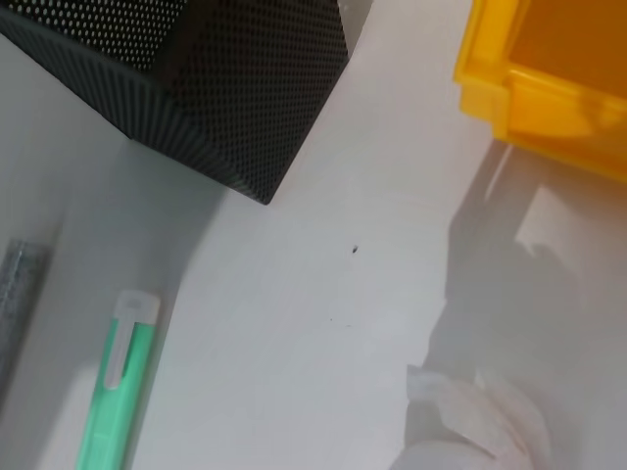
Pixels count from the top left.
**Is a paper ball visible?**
Yes.

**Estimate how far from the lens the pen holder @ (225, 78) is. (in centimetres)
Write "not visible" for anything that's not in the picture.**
16.2 centimetres.

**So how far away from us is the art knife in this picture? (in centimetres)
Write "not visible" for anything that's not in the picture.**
21.7 centimetres.

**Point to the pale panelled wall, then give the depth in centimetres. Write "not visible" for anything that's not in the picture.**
not visible

